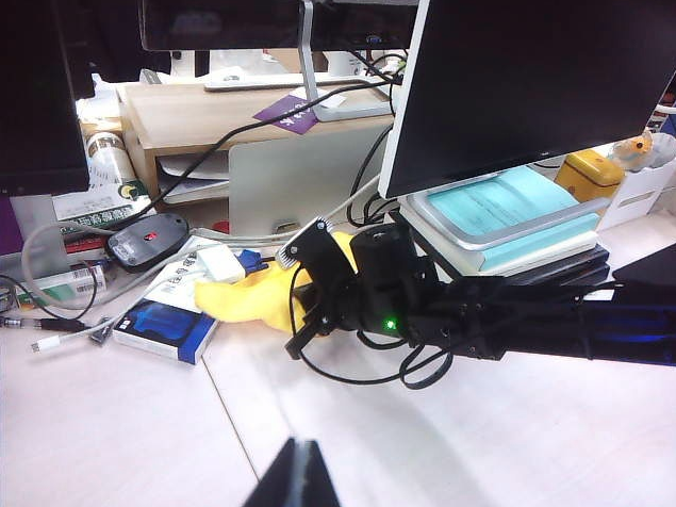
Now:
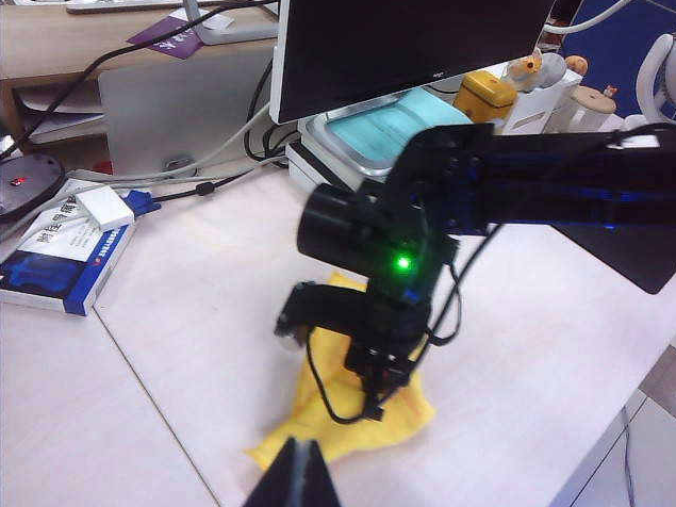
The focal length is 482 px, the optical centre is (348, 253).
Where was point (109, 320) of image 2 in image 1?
[214, 370]
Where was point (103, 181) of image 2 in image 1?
[221, 240]
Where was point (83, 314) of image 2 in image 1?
[193, 363]
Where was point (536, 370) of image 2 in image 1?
[643, 473]
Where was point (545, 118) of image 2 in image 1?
[654, 197]
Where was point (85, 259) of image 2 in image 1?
[200, 311]
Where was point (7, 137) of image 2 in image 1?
[145, 197]
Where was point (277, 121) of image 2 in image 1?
[384, 196]
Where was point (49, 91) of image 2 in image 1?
[185, 158]
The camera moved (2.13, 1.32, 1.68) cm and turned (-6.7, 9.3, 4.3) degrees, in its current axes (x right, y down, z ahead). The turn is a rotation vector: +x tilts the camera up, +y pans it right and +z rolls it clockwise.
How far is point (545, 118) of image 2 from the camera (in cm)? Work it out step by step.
In image 1: (654, 197)
Lens distortion: small
Corrected for the turn = (654, 197) rotated by (6.7, -9.3, -4.3) degrees = (552, 127)
Shift in y = 127 - 118 = 9 px, too small to triangulate
Depth ~ 97.3 cm
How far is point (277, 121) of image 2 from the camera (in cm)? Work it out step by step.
In image 1: (384, 196)
Lens distortion: small
Corrected for the turn = (384, 196) rotated by (6.7, -9.3, -4.3) degrees = (299, 138)
Shift in x = 299 - 277 = 22 px
Pixels from centre = 299 - 348 = -49 px
Depth = (focal length * move right - pixels from centre * move ahead) / shift = (482 * 2.13 - (-49) * 1.68) / 22 = (1026.66 - (-82.32)) / 22 = 1108.98 / 22 = 50.4 cm
